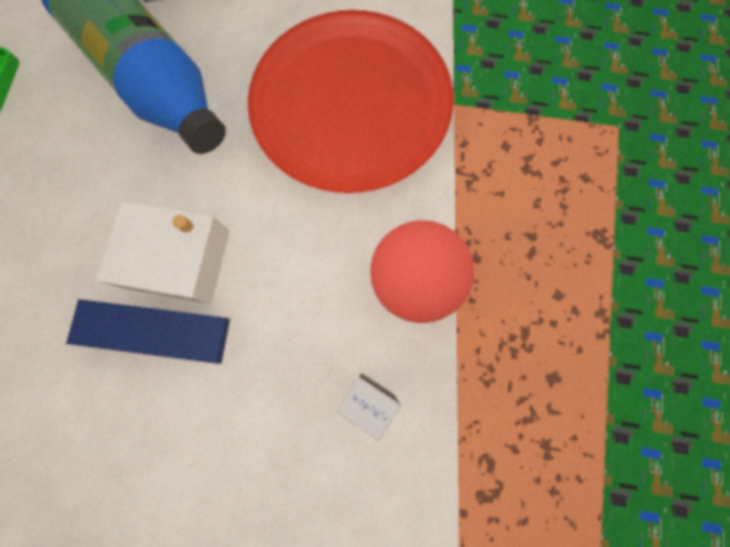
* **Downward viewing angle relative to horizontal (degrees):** 78 deg
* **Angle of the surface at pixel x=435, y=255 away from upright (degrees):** 81 deg
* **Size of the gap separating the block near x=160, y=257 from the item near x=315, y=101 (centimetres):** 5.8 cm
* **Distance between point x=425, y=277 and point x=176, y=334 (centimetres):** 17.7 cm
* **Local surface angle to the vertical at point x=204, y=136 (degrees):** 0 deg
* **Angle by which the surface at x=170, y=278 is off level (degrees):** 0 deg
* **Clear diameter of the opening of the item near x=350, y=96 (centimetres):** 15.8 cm
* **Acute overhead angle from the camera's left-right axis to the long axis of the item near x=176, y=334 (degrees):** 7 deg
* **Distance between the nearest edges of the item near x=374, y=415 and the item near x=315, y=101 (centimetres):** 12.9 cm
